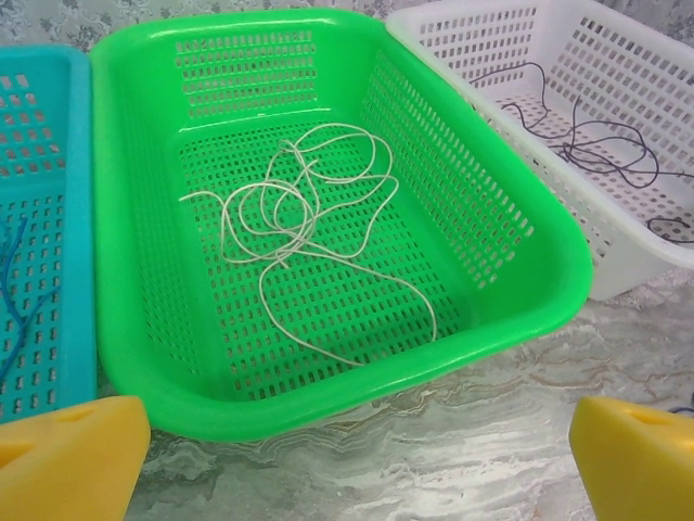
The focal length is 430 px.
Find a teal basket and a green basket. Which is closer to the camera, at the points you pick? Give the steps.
Teal basket: pixel (45, 80), depth ≈ 32.2 cm
Green basket: pixel (198, 94), depth ≈ 41.3 cm
Depths: 32.2 < 41.3
Closer: teal basket
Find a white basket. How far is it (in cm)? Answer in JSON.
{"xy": [630, 75], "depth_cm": 44.6}
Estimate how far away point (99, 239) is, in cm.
21.6
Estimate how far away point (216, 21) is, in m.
0.386
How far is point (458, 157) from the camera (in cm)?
32.3
